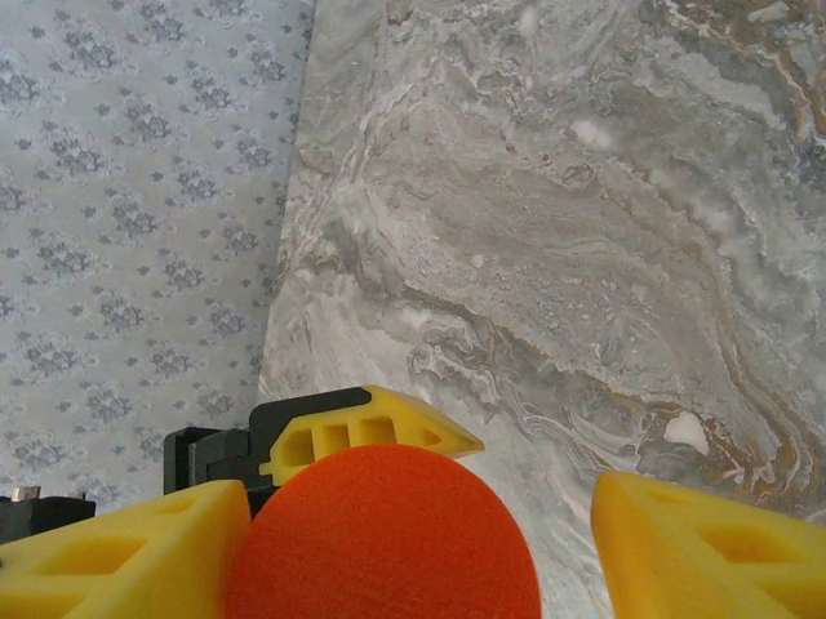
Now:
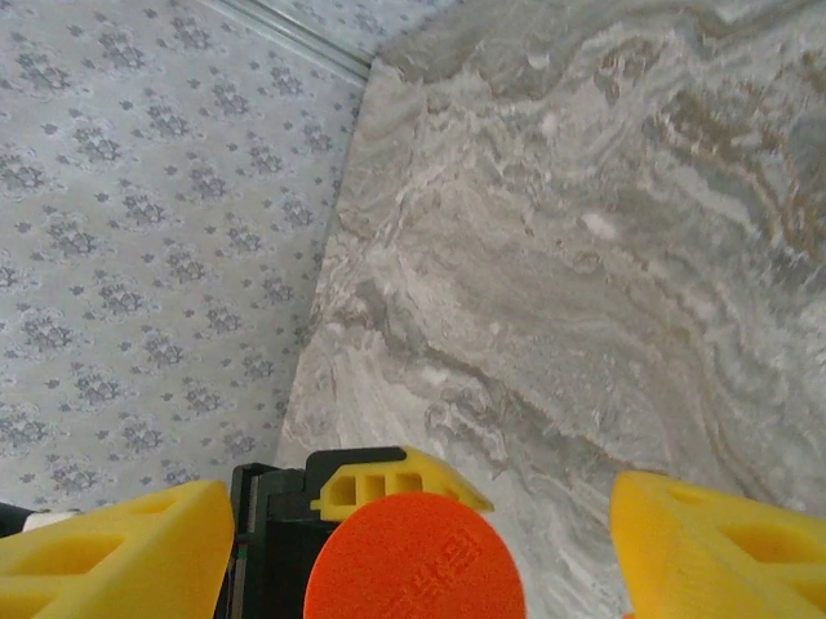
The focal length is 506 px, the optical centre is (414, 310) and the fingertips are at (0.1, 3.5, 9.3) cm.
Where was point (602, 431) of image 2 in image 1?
[603, 364]
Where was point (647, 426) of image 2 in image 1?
[654, 355]
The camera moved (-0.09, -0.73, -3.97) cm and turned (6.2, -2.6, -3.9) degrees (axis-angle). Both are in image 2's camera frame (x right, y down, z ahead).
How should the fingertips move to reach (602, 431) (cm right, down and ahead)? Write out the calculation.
Same point in image 1: (603, 364)
Lens distortion: small
Corrected for the turn = (603, 364) rotated by (-6.2, 2.6, 3.9) degrees = (627, 436)
Disparity in x = 627 - 602 = 25 px
Pixels from centre = 627 - 414 = 213 px
Depth = (focal length · move right - pixels from centre · move ahead) / disparity = (506 · (-0.09) - 213 · (-3.97)) / 25 = (-45.54 - (-845.61)) / 25 = 800.07 / 25 = 32.0 cm
Right of the camera = (x - centre x) · depth / focal length = (602 - 414) · 32.0 / 506 = 11.9 cm
Down from the camera = (y - centre y) · depth / focal length = (431 - 310) · 32.0 / 506 = 7.7 cm
Offset = (right, down, depth) - fingertips = (11.9, 7.7, 32.0) - (0.1, 3.5, 9.3) = (11.8, 4.2, 22.7) cm
Between the fingers? no
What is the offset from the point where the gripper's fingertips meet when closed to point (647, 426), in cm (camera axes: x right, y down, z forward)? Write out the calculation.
Same point in image 1: (654, 355)
Lens distortion: small
Corrected for the turn = (654, 355) rotated by (-6.2, 2.6, 3.9) degrees = (682, 430)
Disparity in x = 682 - 647 = 35 px
Pixels from centre = 682 - 414 = 268 px
Depth = (focal length · move right - pixels from centre · move ahead) / disparity = (506 · (-0.09) - 268 · (-3.97)) / 35 = (-45.54 - (-1063.96)) / 35 = 1018.42 / 35 = 29.1 cm
Right of the camera = (x - centre x) · depth / focal length = (647 - 414) · 29.1 / 506 = 13.4 cm
Down from the camera = (y - centre y) · depth / focal length = (426 - 310) · 29.1 / 506 = 6.7 cm
Offset = (right, down, depth) - fingertips = (13.4, 6.7, 29.1) - (0.1, 3.5, 9.3) = (13.3, 3.2, 19.8) cm
Between the fingers? no
